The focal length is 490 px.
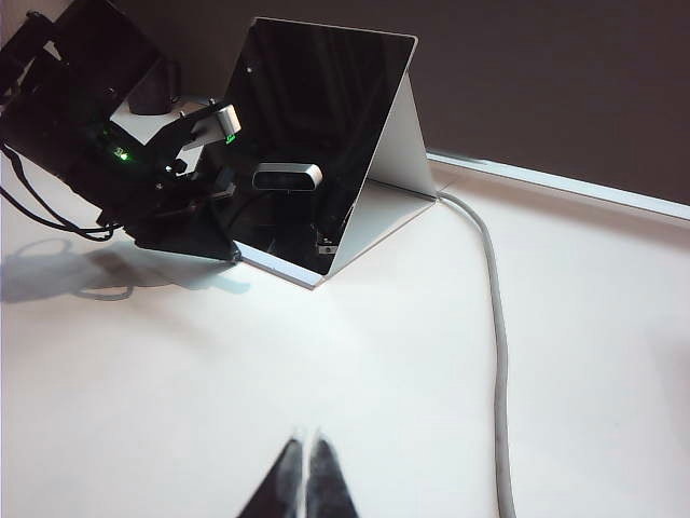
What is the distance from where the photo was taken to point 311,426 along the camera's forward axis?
0.262 metres

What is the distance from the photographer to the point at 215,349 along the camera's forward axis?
313 millimetres

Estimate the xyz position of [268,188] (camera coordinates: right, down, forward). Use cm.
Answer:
(-7.1, -6.0, 41.7)

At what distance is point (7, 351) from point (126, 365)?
0.075m

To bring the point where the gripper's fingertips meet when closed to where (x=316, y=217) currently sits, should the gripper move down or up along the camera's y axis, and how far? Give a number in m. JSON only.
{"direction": "up", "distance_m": 0.079}

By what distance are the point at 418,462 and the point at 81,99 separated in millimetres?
296

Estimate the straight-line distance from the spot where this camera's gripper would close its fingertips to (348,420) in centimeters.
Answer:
16.3

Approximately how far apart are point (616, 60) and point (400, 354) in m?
0.415

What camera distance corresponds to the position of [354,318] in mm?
351

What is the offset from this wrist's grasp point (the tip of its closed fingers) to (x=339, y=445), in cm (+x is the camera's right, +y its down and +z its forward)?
(0.3, 5.1, 14.2)

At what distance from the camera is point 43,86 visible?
0.992ft

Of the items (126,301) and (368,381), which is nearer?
(368,381)

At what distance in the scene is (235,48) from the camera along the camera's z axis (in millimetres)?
879

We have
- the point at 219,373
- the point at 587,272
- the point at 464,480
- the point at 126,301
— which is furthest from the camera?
the point at 587,272

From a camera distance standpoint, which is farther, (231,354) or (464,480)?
(231,354)

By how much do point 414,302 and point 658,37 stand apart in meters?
0.376

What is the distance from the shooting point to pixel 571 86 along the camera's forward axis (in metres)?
0.556

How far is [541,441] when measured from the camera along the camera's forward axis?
26.5cm

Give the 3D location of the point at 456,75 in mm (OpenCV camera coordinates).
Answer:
(136, -239, 640)

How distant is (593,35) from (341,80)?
0.297m

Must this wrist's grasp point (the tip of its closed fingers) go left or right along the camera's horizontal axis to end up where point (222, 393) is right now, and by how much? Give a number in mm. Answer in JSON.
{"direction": "left", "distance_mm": 64}

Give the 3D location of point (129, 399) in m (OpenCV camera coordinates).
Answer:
(-0.121, 0.077, 0.269)

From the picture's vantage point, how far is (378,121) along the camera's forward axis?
0.398 metres

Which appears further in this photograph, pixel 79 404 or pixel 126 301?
pixel 126 301

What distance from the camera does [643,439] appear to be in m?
0.271

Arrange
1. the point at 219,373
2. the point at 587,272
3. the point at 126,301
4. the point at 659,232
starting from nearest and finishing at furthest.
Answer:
the point at 219,373, the point at 126,301, the point at 587,272, the point at 659,232

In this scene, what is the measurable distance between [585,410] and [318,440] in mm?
158
